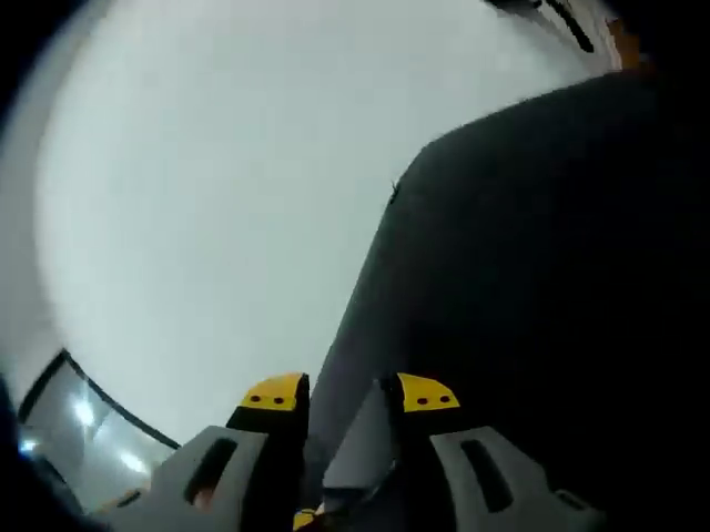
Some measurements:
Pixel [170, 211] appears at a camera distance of 320 mm.
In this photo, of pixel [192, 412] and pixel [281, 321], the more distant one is pixel [192, 412].
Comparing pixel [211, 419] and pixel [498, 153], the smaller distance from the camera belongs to pixel [498, 153].
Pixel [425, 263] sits 158 mm from the camera.
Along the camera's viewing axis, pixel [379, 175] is 328 mm out.
